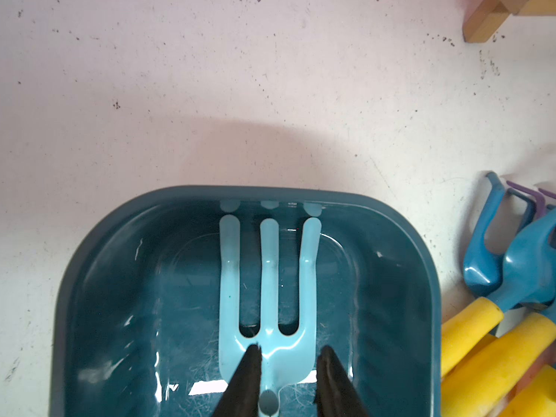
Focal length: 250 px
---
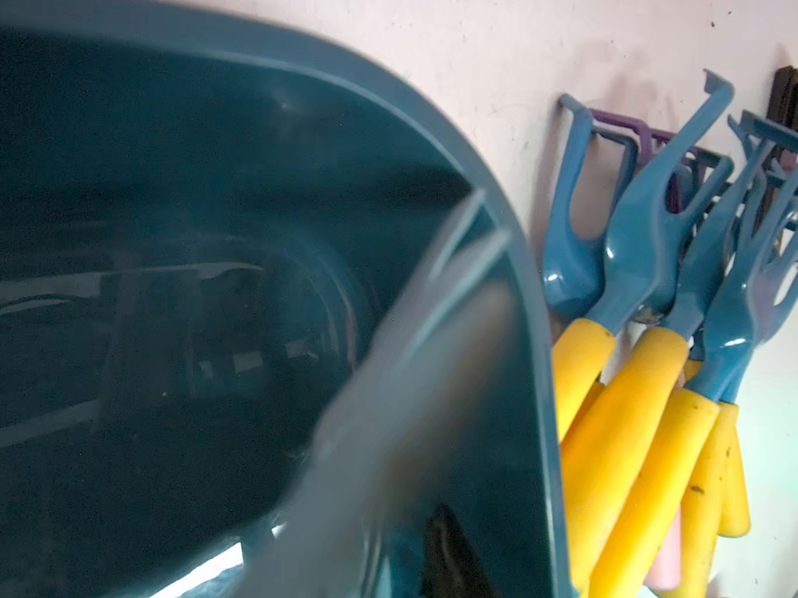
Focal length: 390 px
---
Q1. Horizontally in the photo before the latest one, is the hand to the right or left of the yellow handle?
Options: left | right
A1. left

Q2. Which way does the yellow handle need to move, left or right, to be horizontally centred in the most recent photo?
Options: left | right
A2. left

